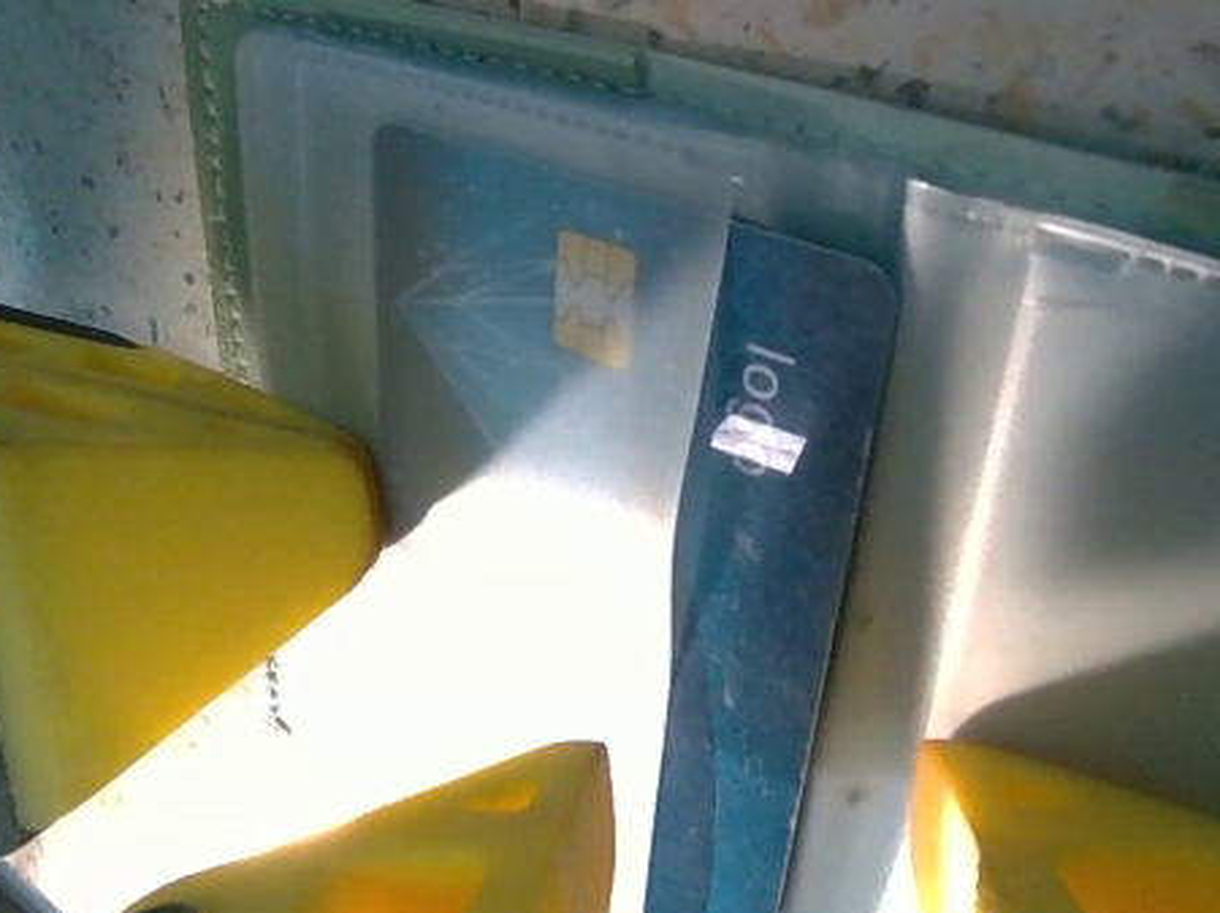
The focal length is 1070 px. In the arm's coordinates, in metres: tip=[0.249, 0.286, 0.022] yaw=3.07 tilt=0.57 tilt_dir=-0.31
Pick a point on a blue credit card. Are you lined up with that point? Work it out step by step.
Blue credit card: at (806, 315)
Going straight down, the gripper lands at: (802, 751)
Offset right in the picture ≈ 0.000 m
Offset up in the picture ≈ 0.042 m
Picture right, in the arm's axes = (cos(yaw), sin(yaw)) = (cos(3.07), sin(3.07)) = (-0.997, 0.072)
Picture up, in the arm's axes = (-sin(yaw), cos(yaw)) = (-0.072, -0.997)
Move = offset right × picture right + offset up × picture up = 0.000 × (-0.997, 0.072) + 0.042 × (-0.072, -0.997) = (-0.003, -0.042) m
Target = tip + move = (0.249, 0.286) + (-0.003, -0.042) = (0.246, 0.244) m
Distance to move = √((-0.003)² + (-0.042)²) = 0.042 m
Lined up (within 0.02 m)? 0.042 ≥ 0.02, so no
